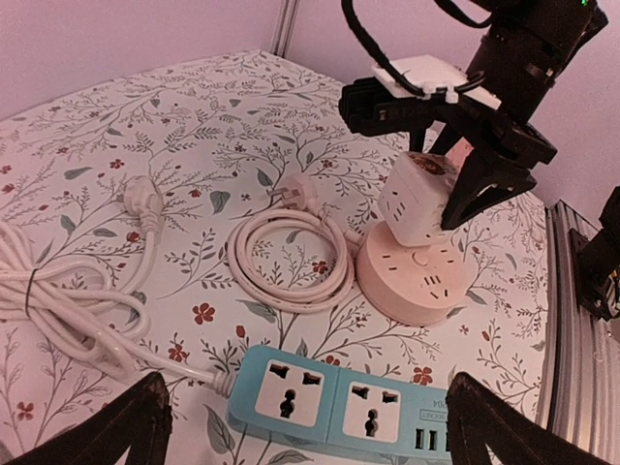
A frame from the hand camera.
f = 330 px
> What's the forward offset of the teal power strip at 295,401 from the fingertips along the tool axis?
4.7 centimetres.
